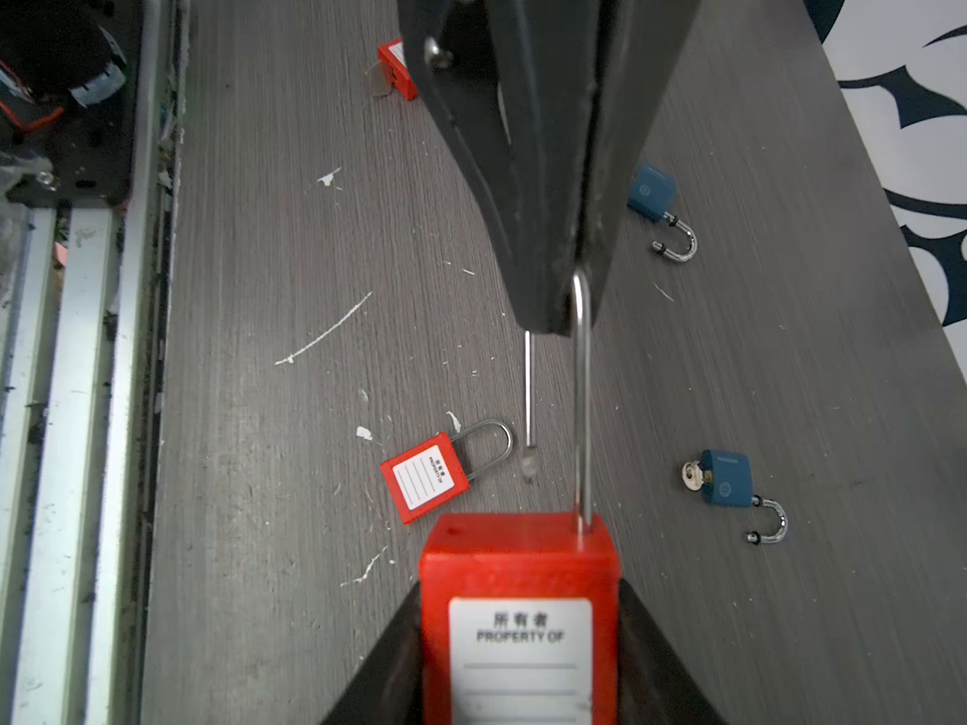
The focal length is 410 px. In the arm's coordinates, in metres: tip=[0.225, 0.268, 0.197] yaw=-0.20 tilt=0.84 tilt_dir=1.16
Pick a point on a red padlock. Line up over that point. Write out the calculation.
Red padlock: at (519, 603)
Where the gripper would land: (517, 596)
Gap right in the picture ≈ -0.003 m
Gap up in the picture ≈ 0.001 m
Picture right, in the arm's axes = (cos(yaw), sin(yaw)) = (cos(-0.20), sin(-0.20)) = (0.980, -0.199)
Picture up, in the arm's axes = (-sin(yaw), cos(yaw)) = (0.199, 0.980)
Move = gap right × picture right + gap up × picture up = -0.003 × (0.980, -0.199) + 0.001 × (0.199, 0.980) = (-0.003, 0.002) m
Target = tip + move = (0.225, 0.268) + (-0.003, 0.002) = (0.222, 0.270) m
Distance to move = √((-0.003)² + 0.002²) = 0.004 m
Lined up before moving (within 0.02 m)? 0.004 < 0.02, so yes
